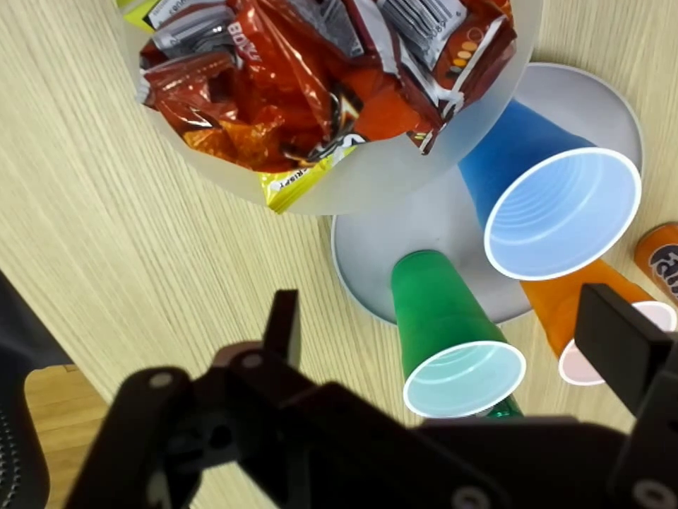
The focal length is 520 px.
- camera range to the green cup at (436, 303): 406 mm
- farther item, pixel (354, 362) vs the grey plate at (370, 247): Pixel (354, 362)
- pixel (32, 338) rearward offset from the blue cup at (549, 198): 406 mm
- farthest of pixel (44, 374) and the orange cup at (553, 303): Pixel (44, 374)
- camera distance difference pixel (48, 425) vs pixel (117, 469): 1568 mm
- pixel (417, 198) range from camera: 416 mm
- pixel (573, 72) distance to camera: 368 mm
